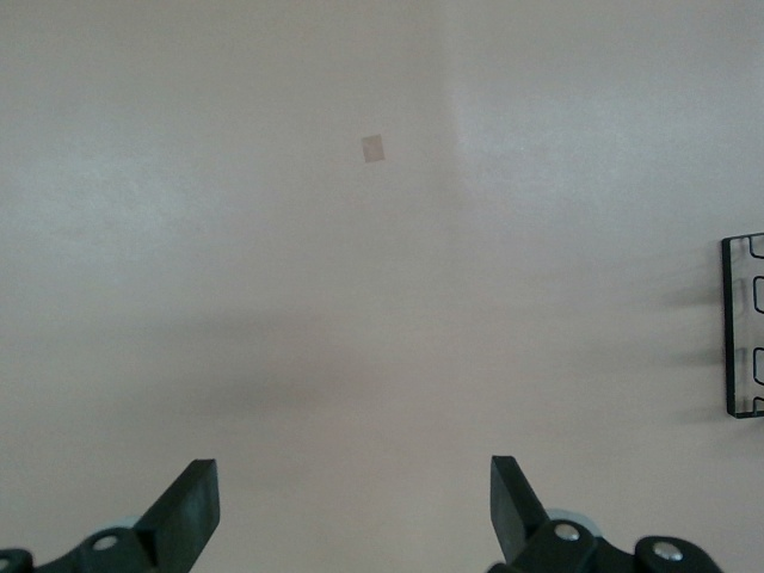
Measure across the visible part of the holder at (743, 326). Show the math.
Real size ≈ 22.8 cm
Edges: (742, 235), (742, 418)
Size in pixels = 418 - 235 = 183 px
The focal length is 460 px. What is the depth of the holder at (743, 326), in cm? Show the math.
Distance from the camera = focal length × real size / size in pixels = 460 × 22.8 / 183 = 57.3 cm
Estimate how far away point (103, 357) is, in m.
0.59
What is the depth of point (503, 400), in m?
0.59
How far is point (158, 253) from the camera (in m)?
0.57
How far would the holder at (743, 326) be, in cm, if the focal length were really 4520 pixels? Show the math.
Distance from the camera = focal length × real size / size in pixels = 4520 × 22.8 / 183 = 563.1 cm
